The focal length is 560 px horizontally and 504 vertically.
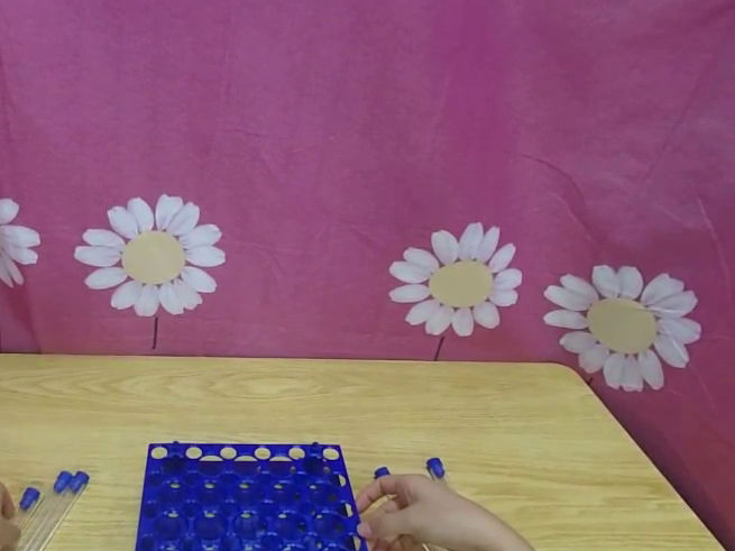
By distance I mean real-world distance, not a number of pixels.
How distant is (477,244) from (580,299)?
0.584 ft

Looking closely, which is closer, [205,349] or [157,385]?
[157,385]

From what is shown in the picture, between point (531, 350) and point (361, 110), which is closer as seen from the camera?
point (361, 110)

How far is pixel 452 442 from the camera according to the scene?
71.5 cm

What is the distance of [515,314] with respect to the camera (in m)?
0.85

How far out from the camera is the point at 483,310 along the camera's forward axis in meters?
0.81

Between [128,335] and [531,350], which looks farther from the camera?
[531,350]

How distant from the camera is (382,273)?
0.76 metres

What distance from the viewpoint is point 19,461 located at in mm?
541

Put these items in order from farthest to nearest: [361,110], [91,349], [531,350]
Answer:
[531,350] > [91,349] > [361,110]

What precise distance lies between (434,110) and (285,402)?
0.42 meters

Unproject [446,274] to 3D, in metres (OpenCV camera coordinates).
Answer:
(0.097, -0.001, 0.772)

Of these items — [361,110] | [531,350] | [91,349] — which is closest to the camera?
[361,110]

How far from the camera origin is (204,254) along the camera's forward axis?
68.4cm

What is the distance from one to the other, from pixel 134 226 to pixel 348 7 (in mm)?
349

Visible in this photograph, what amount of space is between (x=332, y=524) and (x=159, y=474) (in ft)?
0.58

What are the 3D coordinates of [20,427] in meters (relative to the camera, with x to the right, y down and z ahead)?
(-0.398, 0.197, 0.577)

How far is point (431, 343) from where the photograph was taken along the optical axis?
0.84 m

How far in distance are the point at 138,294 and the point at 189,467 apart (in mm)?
262

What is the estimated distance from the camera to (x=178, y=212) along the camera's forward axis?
0.65 m

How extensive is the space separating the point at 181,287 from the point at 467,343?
16.36 inches

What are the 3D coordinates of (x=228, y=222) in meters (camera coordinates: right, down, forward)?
(-0.169, -0.073, 0.675)

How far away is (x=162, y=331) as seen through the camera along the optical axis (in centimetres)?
73.1
